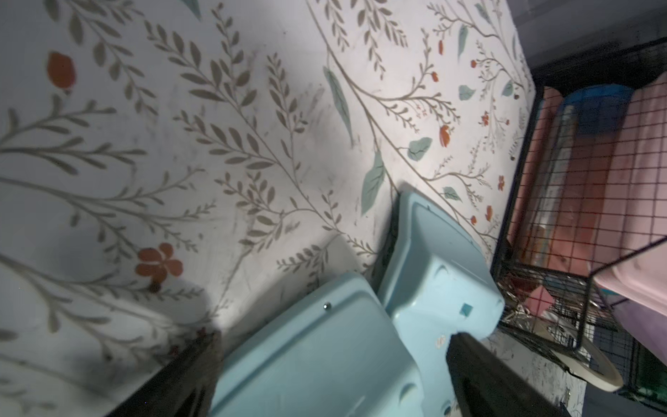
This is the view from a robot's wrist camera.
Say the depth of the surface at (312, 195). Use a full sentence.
The depth of the surface at (312, 195) is 12.7 cm.
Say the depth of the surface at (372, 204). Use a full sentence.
The depth of the surface at (372, 204) is 15.3 cm.
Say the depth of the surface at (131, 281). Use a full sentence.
The depth of the surface at (131, 281) is 8.5 cm.
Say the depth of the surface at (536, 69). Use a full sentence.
The depth of the surface at (536, 69) is 32.1 cm.
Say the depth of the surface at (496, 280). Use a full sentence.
The depth of the surface at (496, 280) is 24.9 cm.
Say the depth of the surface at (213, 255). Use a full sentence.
The depth of the surface at (213, 255) is 10.0 cm.
